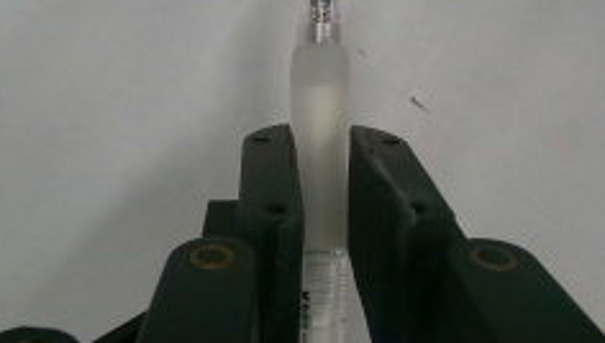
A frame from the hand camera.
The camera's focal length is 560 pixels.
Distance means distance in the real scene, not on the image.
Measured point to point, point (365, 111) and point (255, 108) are 1.1 inches apart.
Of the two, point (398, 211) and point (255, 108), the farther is point (255, 108).
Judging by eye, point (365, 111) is 5.4 inches from the camera.
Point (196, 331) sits 2.4 inches from the camera.
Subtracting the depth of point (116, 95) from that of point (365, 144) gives -0.9 inches.
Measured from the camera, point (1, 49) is 4.6 inches away.
